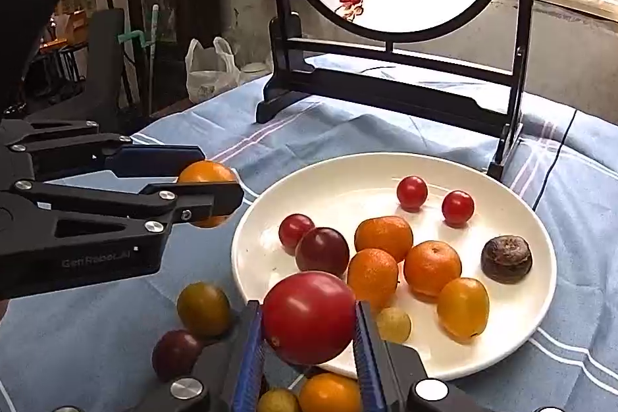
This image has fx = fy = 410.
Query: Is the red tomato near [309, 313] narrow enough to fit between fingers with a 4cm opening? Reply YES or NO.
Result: YES
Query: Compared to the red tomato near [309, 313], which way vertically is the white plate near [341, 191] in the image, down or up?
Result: up
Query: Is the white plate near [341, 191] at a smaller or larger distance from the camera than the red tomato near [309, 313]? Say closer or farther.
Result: farther
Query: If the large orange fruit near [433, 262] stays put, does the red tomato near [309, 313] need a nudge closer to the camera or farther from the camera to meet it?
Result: farther
